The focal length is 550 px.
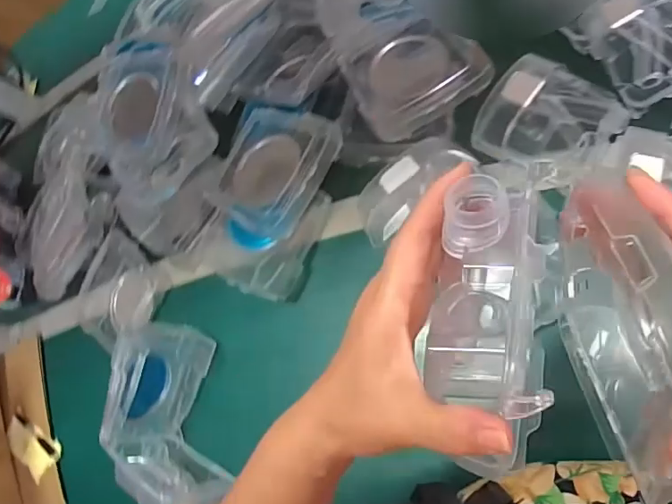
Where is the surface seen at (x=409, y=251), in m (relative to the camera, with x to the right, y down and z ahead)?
(0.033, 0.000, 0.245)

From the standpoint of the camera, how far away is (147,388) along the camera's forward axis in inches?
23.87

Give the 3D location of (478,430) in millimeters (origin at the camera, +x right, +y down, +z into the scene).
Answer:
(54, 68, 196)

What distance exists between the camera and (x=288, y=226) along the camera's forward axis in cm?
59.0

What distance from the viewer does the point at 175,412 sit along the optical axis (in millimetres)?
639

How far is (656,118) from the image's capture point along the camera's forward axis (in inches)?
19.98

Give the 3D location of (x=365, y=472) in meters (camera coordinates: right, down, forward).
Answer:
(0.022, 0.203, 0.483)

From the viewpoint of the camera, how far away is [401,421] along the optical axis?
215 millimetres

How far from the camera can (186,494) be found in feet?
1.740

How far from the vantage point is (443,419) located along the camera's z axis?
20.5 cm

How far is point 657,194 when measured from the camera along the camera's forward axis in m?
0.199

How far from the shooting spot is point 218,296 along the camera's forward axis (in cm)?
67.8
